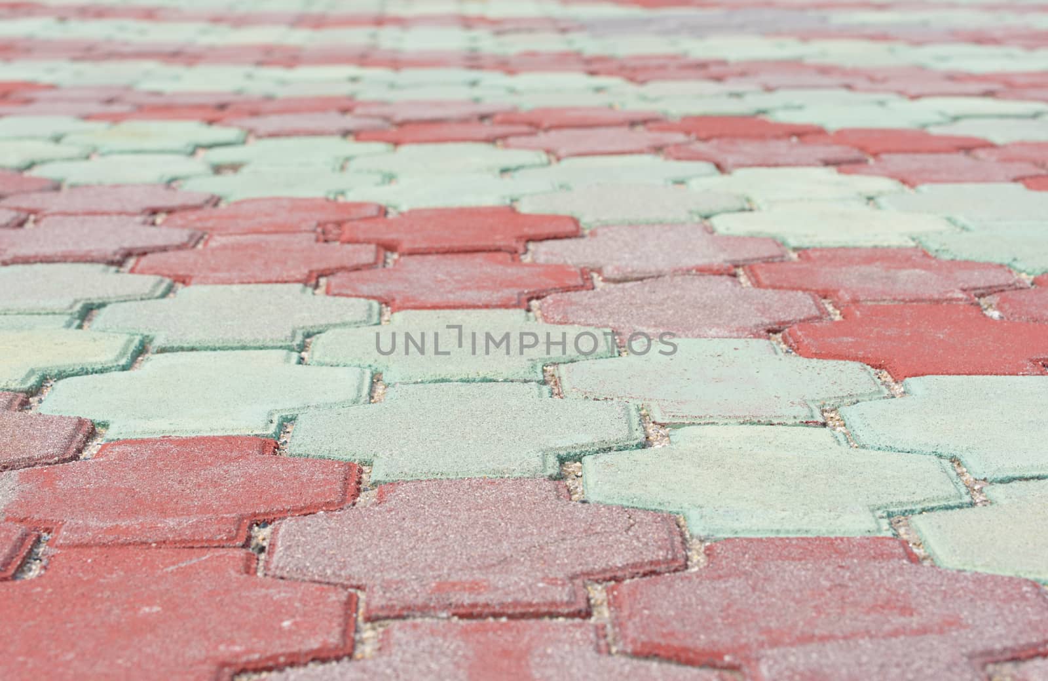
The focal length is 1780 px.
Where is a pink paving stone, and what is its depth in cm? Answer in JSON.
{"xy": [474, 548], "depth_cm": 92.4}
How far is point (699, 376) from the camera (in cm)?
115.6
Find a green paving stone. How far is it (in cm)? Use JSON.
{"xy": [771, 483], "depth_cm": 99.3}
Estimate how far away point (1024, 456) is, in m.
1.02
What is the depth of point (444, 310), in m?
1.29
